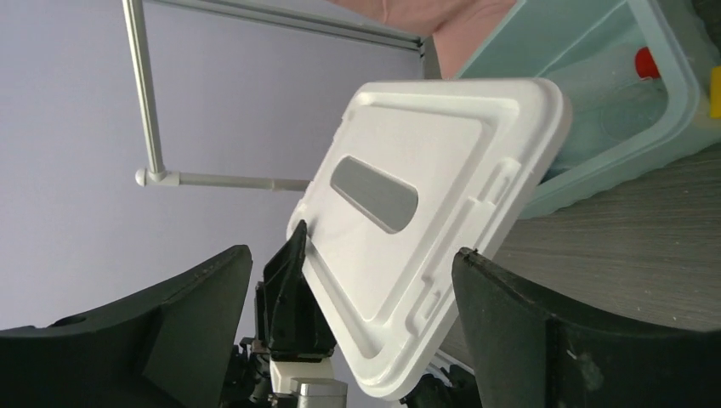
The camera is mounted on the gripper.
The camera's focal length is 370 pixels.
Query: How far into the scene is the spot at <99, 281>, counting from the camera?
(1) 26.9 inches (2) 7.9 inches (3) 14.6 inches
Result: 1
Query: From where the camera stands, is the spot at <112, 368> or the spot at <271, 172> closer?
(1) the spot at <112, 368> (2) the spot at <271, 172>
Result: 1
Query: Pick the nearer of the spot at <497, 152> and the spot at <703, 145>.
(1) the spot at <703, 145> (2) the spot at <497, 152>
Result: 2
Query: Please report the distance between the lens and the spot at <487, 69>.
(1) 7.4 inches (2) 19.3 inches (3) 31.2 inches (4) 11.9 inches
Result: 2
